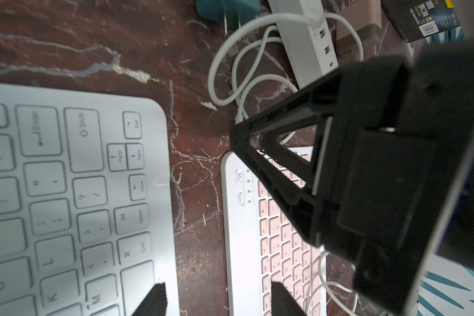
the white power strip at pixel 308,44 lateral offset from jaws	0.079 m to the right.
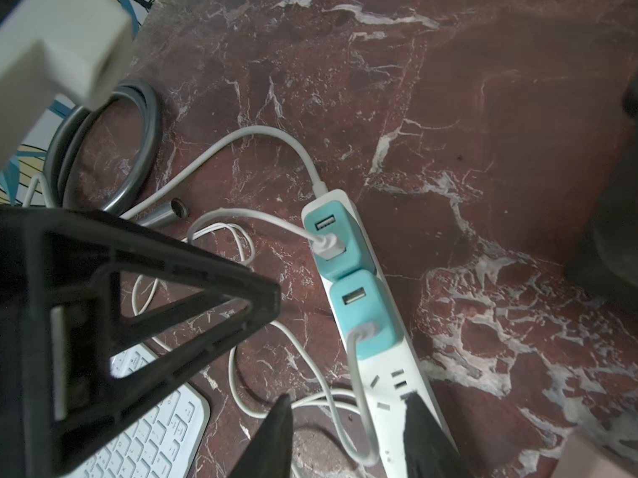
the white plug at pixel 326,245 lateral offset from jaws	0.011 m to the left.
